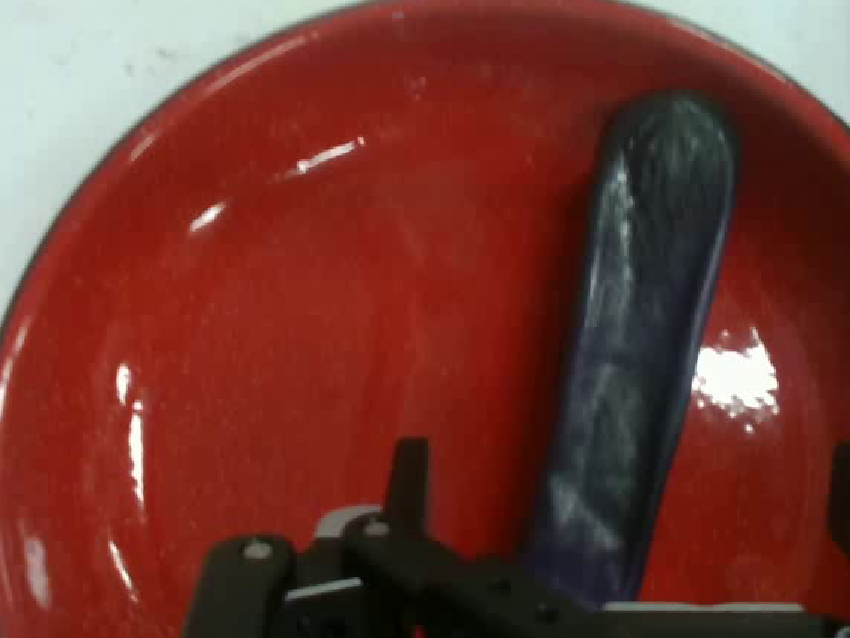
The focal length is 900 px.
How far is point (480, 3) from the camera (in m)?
0.260
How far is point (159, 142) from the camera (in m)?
0.252
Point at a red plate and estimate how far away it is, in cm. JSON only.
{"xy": [297, 363], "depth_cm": 26.0}
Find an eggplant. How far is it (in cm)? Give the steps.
Location: (647, 319)
Endpoints: (572, 336), (696, 360)
Size in the image = sqrt((696 - 572)**2 + (360 - 336)**2) = 126 px
Physical size ~ 3.0 cm
Distance = focal length * physical size / size in the image = 900 * 3.0 / 126 = 21.4 cm
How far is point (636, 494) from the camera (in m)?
0.209
